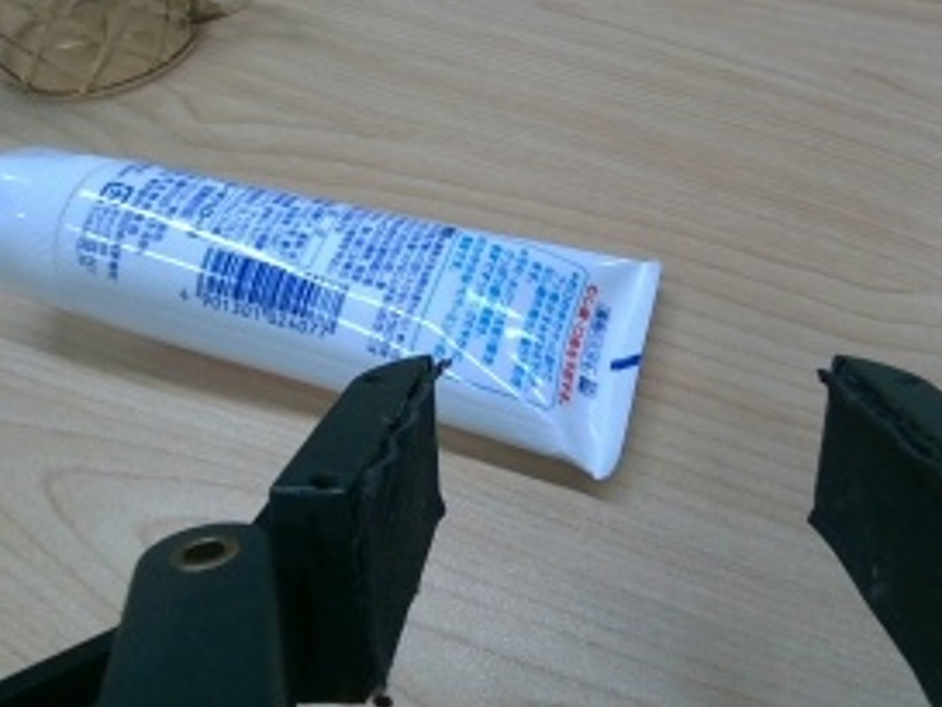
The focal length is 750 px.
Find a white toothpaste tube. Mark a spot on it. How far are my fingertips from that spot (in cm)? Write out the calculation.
Where the fingertips would meet: pixel (623, 405), depth ≈ 11.2 cm
White toothpaste tube: pixel (288, 284), depth ≈ 15.8 cm
Ahead = object depth - fingertip depth = 15.8 - 11.2 = 4.6 cm
Right of the fingertips ≈ -6.7 cm
Down from the fingertips ≈ -2.3 cm
Straight-line distance = √(ahead² + right² + down²) = √(4.6² + (-6.7)² + (-2.3)²) = 8.4 cm
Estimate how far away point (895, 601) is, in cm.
8.5
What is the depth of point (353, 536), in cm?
6.8
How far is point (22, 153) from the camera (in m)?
0.170
